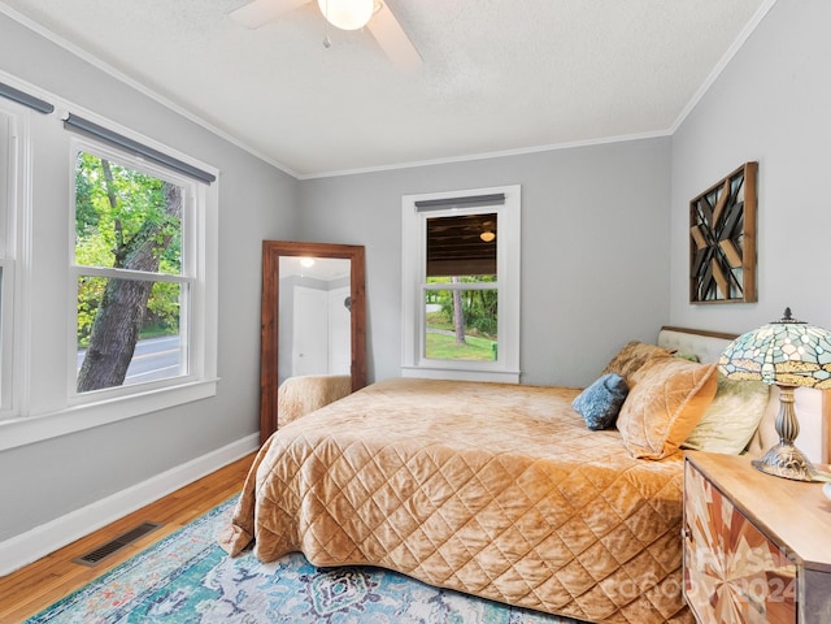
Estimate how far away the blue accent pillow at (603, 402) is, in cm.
197.5
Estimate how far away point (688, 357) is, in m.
2.18
